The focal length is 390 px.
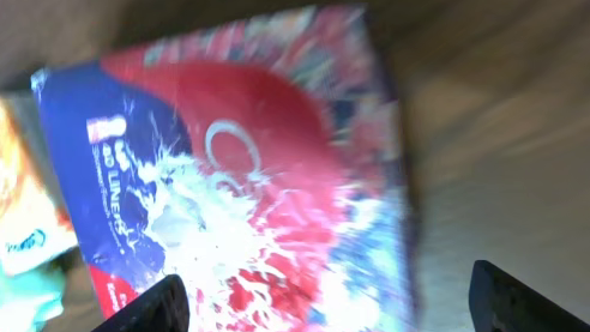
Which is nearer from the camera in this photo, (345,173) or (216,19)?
(345,173)

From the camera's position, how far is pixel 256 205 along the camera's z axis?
12.5 cm

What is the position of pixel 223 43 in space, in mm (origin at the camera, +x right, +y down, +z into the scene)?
(-22, -39, 124)

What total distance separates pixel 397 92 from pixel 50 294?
0.638 ft

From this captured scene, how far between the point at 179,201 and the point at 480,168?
12.0cm

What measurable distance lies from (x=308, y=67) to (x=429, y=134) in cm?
7.1

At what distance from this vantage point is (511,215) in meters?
0.161

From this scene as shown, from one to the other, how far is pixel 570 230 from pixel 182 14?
0.192 m

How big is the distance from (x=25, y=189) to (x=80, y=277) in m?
0.066

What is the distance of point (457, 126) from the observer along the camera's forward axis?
158mm

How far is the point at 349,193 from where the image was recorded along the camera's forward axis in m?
0.121

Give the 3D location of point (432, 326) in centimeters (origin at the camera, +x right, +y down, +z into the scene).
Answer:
(6.5, 7.6, 18.0)

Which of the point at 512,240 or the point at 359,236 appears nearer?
the point at 359,236

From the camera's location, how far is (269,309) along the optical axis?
0.132 metres

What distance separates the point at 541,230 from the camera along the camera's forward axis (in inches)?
6.29

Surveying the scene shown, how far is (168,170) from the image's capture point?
0.421ft

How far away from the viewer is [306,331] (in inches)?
5.23

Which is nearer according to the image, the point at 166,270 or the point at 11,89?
the point at 166,270

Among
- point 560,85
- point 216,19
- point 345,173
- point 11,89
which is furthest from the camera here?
point 11,89

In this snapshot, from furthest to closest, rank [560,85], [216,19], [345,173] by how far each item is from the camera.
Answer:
[216,19]
[560,85]
[345,173]

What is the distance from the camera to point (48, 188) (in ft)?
0.580

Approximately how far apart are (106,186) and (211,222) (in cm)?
4.0

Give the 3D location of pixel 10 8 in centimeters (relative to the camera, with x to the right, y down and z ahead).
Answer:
(-13.7, -7.6, 19.3)
